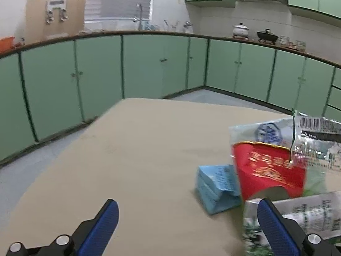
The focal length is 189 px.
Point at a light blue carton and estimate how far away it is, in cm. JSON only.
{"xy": [215, 187], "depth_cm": 20.8}
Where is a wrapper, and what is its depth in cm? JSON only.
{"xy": [324, 148], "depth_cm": 15.4}
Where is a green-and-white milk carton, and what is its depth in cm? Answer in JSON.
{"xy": [304, 215], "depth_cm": 14.4}
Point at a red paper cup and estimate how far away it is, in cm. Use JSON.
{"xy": [268, 171], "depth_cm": 18.7}
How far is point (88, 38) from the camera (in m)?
1.11
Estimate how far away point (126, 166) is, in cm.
27.1
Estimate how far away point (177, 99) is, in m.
2.11
